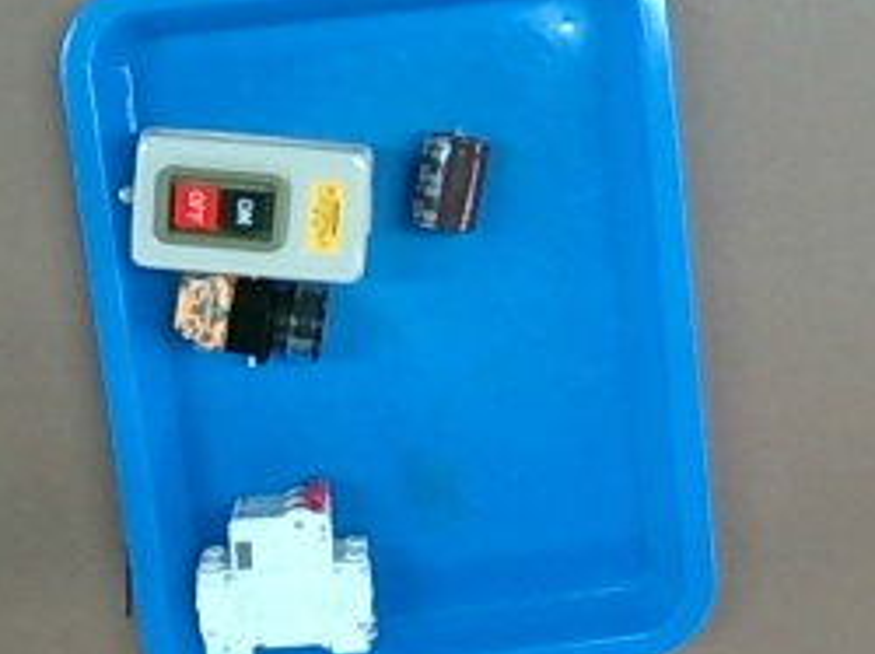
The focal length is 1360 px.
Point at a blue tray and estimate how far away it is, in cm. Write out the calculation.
Location: (498, 414)
Opposite edges: (103, 356), (691, 289)
Size in pixels = √((691 - 103)² + (356 - 289)²) = 592 px
Real size ≈ 26.1 cm
Distance = focal length · real size / size in pixels = 1360 · 26.1 / 592 = 60.0 cm
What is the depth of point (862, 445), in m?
0.645
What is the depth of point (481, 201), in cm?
62.1
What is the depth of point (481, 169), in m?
0.599
